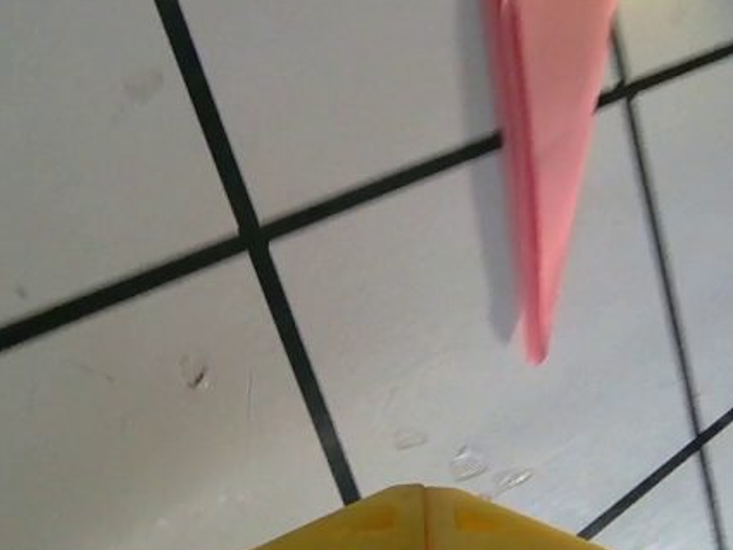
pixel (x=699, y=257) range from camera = 18.1 centimeters
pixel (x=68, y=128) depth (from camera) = 10.7 centimeters
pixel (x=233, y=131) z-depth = 11.9 centimeters
